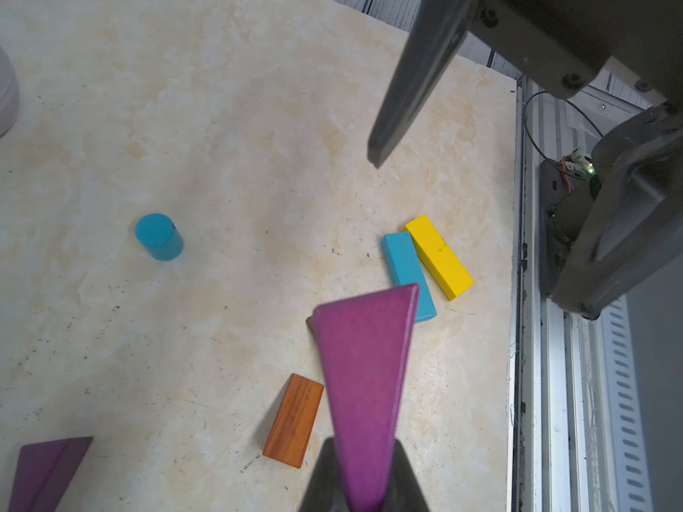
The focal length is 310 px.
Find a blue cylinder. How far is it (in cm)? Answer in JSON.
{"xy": [157, 234], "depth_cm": 25.2}
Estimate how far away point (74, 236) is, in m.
0.267
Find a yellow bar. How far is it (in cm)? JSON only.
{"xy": [440, 261], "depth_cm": 32.5}
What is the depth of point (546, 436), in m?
0.299
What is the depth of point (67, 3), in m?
0.356
